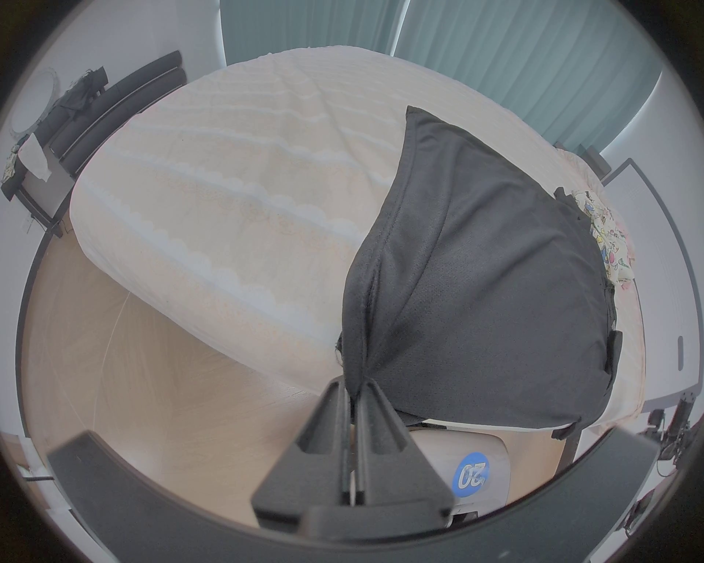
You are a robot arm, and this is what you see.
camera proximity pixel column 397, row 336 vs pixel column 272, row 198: pixel column 397, row 336
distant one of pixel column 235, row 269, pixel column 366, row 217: pixel column 366, row 217
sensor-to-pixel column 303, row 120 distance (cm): 20.0
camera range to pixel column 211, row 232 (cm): 12.9
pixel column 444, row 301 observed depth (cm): 13.0
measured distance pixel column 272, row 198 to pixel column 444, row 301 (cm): 16.1
